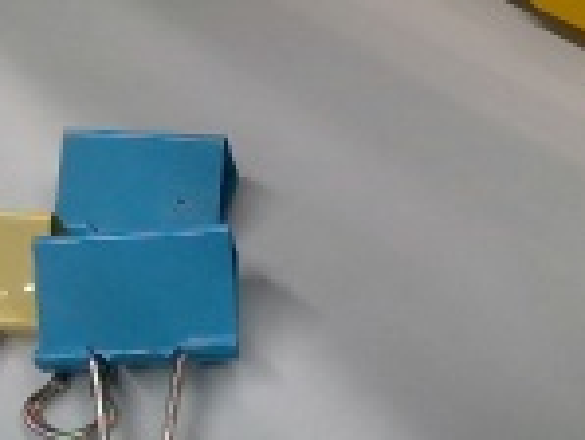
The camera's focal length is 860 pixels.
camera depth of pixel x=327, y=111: 237 mm
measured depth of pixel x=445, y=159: 220 mm
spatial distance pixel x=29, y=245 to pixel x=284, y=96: 88 mm
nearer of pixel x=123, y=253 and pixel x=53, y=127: pixel x=123, y=253
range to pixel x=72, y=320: 177 mm
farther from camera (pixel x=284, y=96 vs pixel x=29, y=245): pixel x=284, y=96
